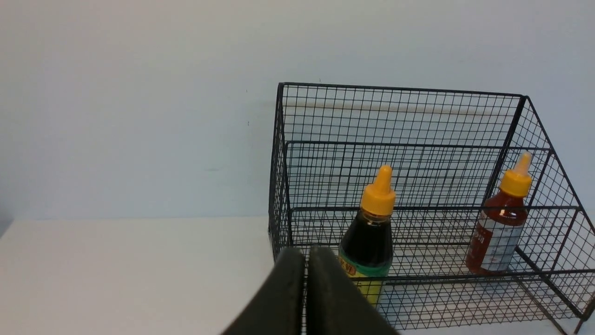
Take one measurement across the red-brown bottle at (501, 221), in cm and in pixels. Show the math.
Real size ~ 16.8 cm
Edge pixels: (482, 274), (526, 152)
Size in pixels = sqrt((526 - 482)**2 + (274 - 152)**2) = 130 px
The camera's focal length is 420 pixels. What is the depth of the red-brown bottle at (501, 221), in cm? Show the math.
Depth = focal length * real size / size in pixels = 420 * 16.8 / 130 = 54.3 cm
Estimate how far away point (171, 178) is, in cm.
63.0
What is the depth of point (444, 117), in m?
0.657
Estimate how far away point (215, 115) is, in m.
0.592
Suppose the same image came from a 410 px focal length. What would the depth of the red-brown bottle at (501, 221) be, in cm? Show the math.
Depth = focal length * real size / size in pixels = 410 * 16.8 / 130 = 53.0 cm
